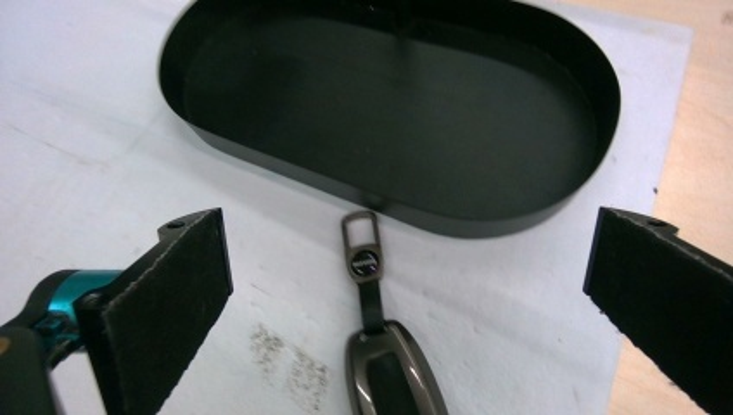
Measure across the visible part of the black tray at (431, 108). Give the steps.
Physical span ~ 27.5 cm
Opposite edges: (184, 118), (616, 118)
Span in the image = 616 - 184 = 432 px
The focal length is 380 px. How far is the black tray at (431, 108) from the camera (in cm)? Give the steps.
Depth = focal length * physical span / span in the image = 380 * 27.5 / 432 = 24.2 cm
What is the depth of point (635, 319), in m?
0.078
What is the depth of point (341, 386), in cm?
19.0
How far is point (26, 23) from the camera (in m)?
0.347
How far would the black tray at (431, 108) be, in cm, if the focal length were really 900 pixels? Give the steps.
Depth = focal length * physical span / span in the image = 900 * 27.5 / 432 = 57.3 cm
